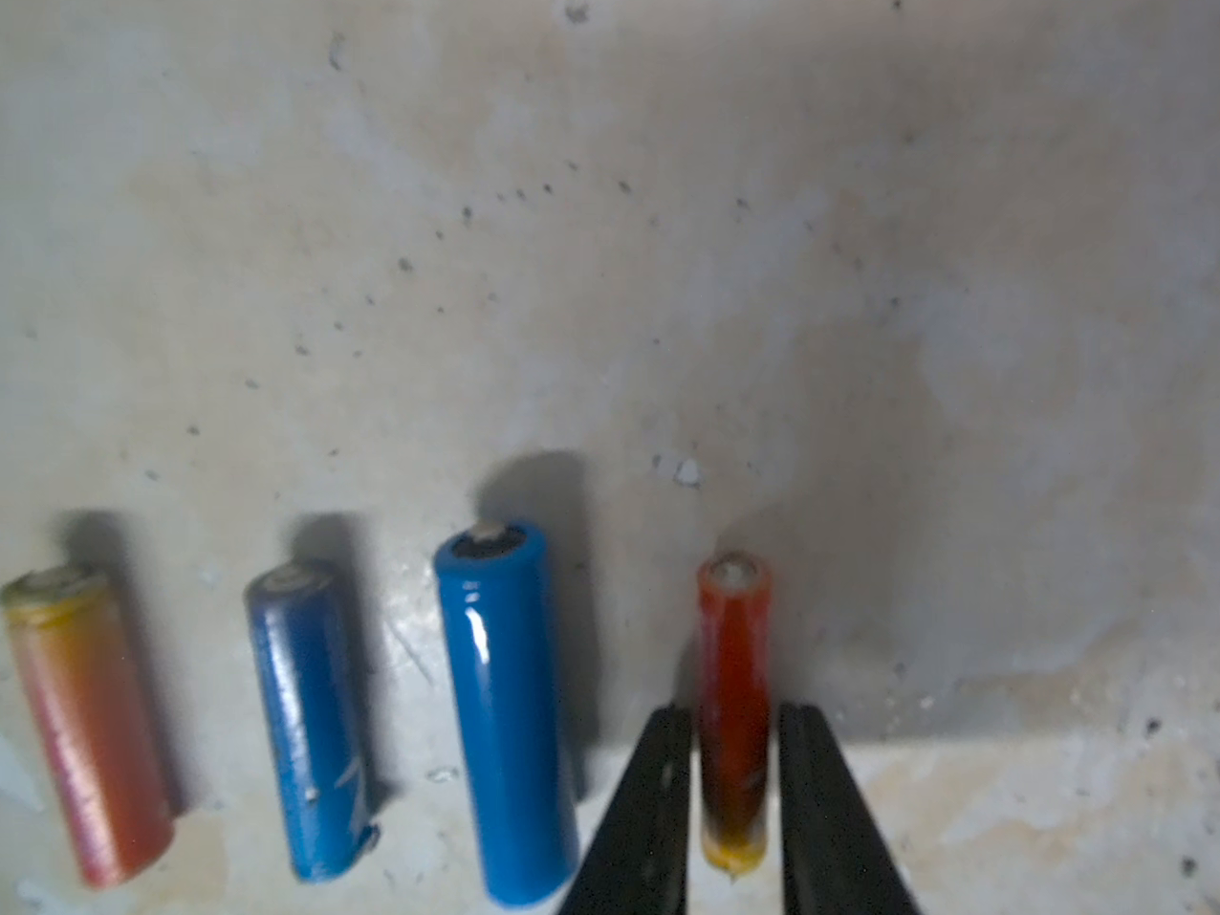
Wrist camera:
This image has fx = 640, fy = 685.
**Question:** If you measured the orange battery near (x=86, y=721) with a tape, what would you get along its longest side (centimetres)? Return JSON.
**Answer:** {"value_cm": 4.3}

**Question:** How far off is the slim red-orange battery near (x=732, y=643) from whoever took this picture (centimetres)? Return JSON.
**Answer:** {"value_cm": 8.5}

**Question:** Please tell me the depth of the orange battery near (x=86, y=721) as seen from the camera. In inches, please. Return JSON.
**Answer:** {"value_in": 3.3}

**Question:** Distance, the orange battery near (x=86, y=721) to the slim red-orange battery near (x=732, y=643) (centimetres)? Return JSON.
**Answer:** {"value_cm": 8.6}

